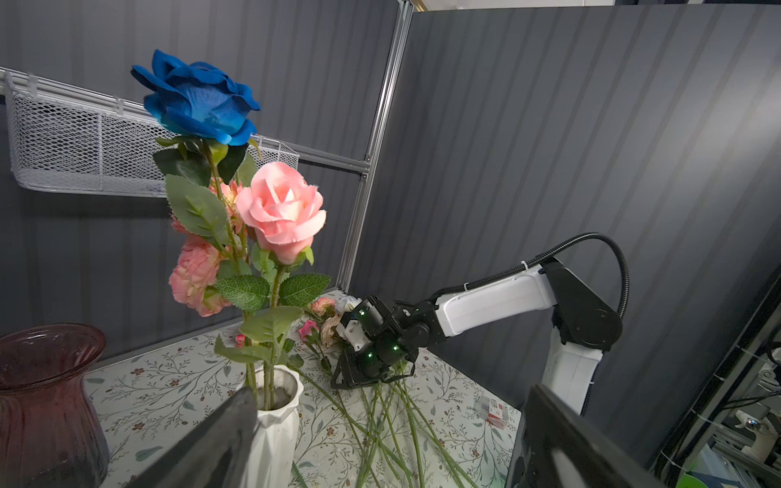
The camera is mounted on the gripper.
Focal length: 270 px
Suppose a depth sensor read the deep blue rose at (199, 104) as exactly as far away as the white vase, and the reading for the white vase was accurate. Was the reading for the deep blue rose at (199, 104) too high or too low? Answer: too high
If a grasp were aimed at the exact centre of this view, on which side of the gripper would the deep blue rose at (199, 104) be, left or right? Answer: left
